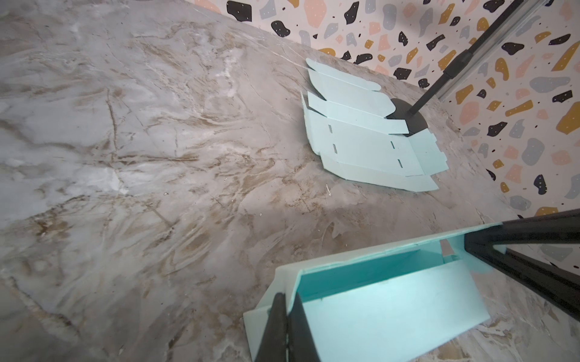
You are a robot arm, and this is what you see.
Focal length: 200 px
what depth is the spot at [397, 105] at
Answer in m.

0.473 meters.

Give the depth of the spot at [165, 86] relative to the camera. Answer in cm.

28.6 centimeters.

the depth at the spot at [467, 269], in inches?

5.9 inches.

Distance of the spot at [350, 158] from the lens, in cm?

34.8 centimeters.

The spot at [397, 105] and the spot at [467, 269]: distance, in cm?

42.0 centimeters.

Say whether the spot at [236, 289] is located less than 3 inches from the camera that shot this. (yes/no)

No.

